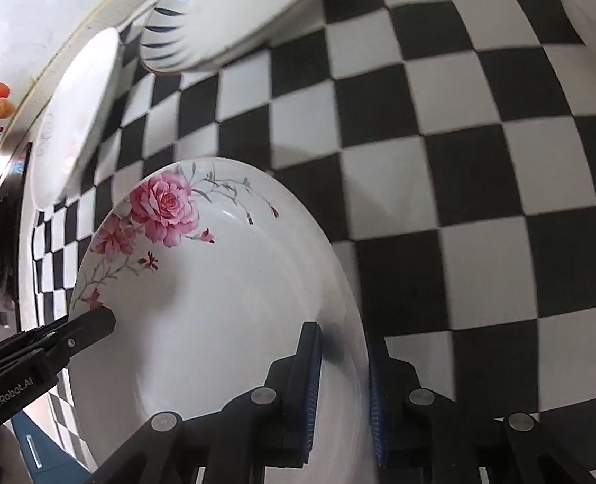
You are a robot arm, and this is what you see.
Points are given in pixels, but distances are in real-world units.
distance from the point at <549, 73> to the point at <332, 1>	127 mm
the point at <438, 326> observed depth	122 mm
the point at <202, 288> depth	167 mm
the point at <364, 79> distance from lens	142 mm
